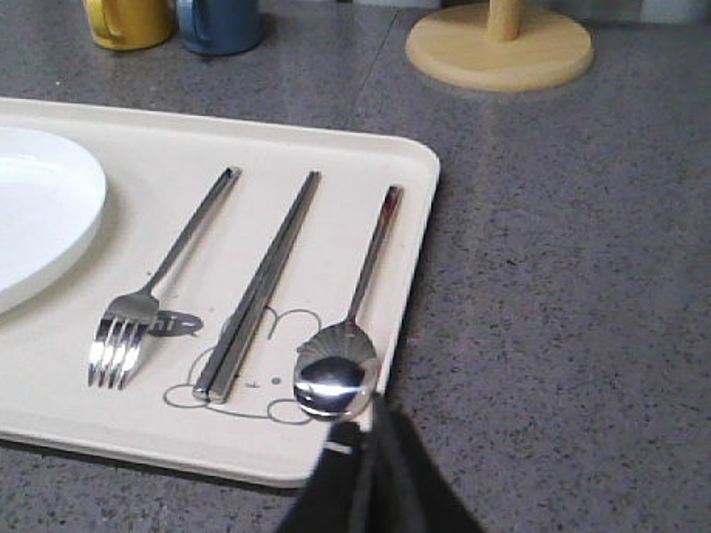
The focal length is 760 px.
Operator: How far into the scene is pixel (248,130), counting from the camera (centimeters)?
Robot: About 50.7 cm.
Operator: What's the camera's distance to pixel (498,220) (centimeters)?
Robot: About 44.2 cm.
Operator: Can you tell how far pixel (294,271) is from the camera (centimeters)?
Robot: About 40.6 cm.
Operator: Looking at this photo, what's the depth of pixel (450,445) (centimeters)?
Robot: About 31.6 cm.
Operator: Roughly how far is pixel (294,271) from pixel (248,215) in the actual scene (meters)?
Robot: About 0.059 m.
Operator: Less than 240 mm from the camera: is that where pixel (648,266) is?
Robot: No.
